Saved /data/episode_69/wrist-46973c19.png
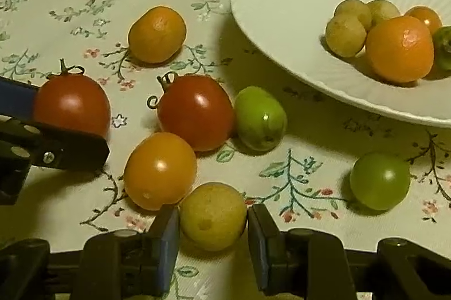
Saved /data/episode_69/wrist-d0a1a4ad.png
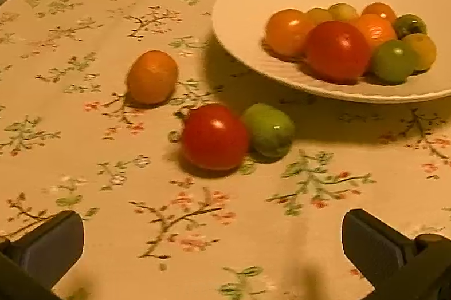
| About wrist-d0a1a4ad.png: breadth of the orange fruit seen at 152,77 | 3.5 cm |
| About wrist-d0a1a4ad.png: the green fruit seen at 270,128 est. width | 2.6 cm |
